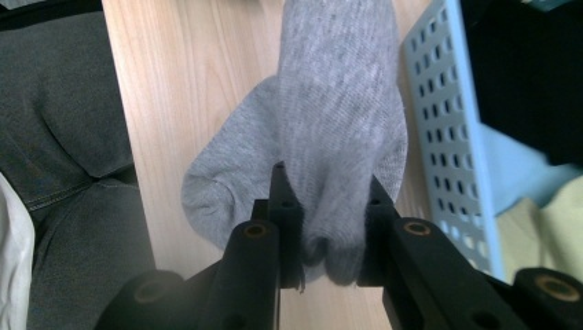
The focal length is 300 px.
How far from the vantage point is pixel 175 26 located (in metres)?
0.223

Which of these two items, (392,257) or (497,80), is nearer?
(392,257)

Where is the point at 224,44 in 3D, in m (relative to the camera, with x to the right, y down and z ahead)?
(-0.049, -0.089, 0.222)

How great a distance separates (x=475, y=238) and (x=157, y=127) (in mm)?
220

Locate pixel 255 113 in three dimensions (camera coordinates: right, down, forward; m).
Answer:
(-0.025, -0.036, 0.211)

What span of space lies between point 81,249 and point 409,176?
1.108 ft

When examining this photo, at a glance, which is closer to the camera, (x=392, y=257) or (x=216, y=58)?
(x=392, y=257)

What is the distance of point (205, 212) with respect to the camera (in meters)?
0.214

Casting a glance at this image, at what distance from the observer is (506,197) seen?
8.36 inches

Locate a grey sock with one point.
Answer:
(336, 88)

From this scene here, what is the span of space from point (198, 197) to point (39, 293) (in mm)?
242

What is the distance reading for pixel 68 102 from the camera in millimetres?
310

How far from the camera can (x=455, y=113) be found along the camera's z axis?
14.9 centimetres

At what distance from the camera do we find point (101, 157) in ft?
1.143

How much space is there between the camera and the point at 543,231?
0.676 feet

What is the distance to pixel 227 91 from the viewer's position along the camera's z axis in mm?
223

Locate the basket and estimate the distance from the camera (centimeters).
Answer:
(439, 124), 17.4 centimeters

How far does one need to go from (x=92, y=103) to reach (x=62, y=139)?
1.99 inches

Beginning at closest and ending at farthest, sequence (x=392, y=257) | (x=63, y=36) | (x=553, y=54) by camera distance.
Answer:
(x=392, y=257)
(x=553, y=54)
(x=63, y=36)
